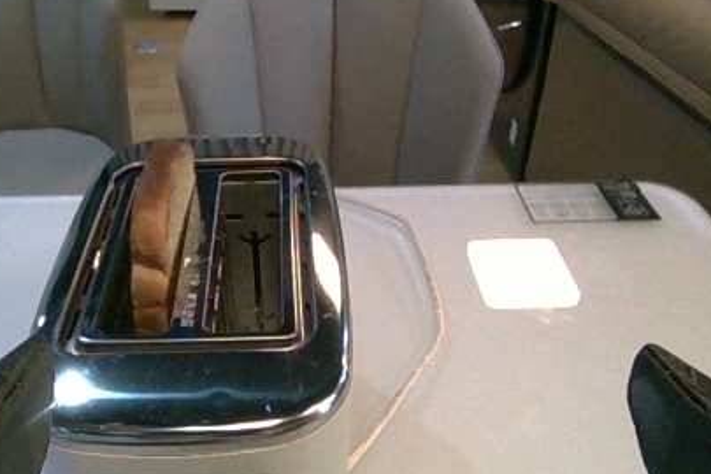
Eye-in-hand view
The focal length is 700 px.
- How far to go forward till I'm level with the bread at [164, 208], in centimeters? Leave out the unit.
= 23.1
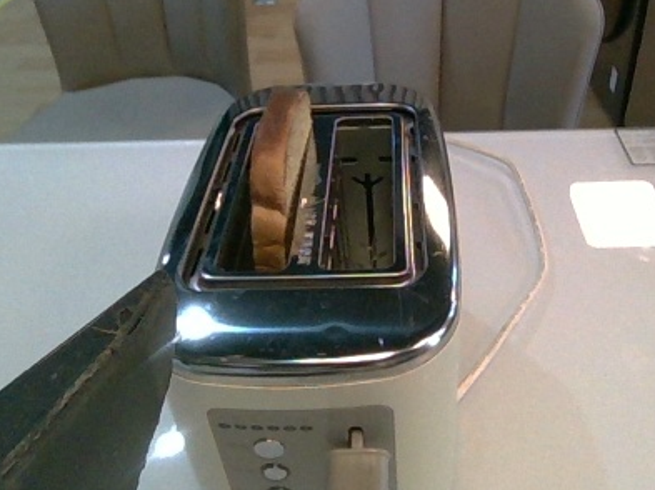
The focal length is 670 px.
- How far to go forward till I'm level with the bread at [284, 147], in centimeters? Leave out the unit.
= 23.6
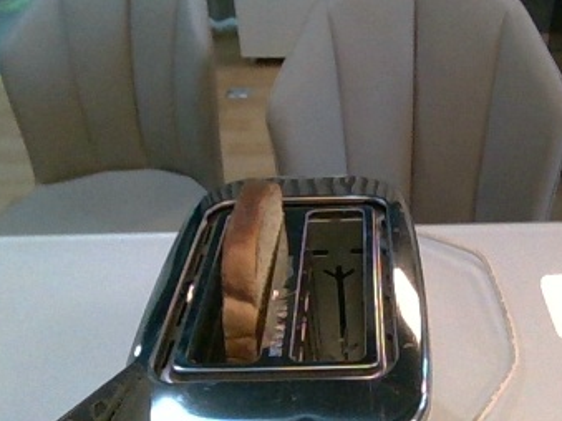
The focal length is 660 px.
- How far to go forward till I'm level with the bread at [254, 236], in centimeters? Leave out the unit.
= 23.8
